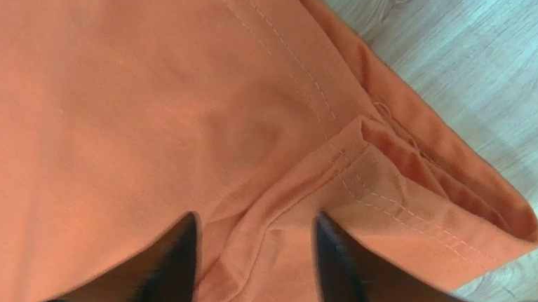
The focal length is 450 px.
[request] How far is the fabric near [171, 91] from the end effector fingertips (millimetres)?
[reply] ~58 mm
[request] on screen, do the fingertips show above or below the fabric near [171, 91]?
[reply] below
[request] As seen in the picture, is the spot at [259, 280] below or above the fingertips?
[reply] below
